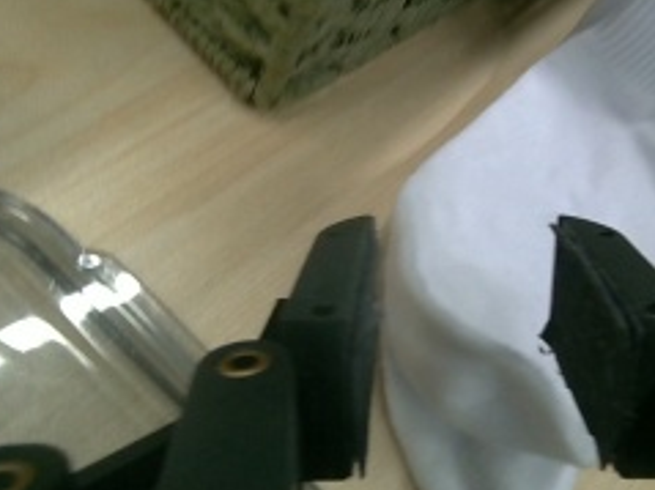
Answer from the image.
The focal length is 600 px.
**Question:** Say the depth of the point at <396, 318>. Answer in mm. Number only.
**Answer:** 148

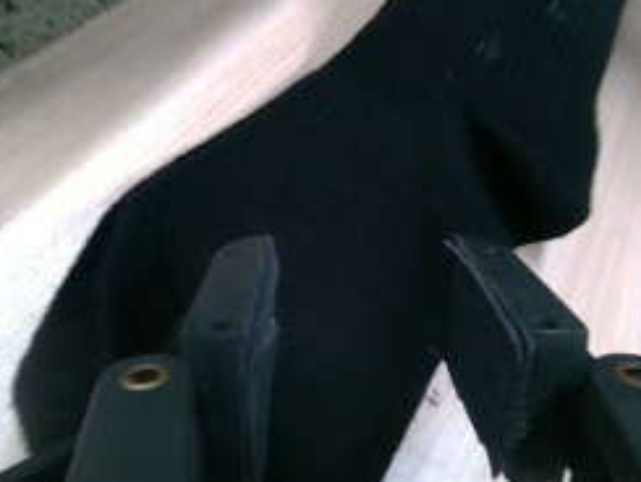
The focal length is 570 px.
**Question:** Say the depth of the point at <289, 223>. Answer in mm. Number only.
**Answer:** 141

